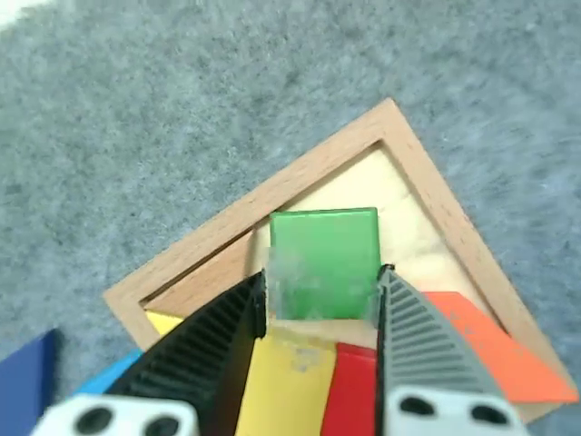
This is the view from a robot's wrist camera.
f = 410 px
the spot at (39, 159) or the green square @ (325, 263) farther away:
The spot at (39, 159)
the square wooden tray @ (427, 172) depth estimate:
132 mm
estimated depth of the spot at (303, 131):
141 mm
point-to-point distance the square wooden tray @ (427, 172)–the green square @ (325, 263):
45 mm
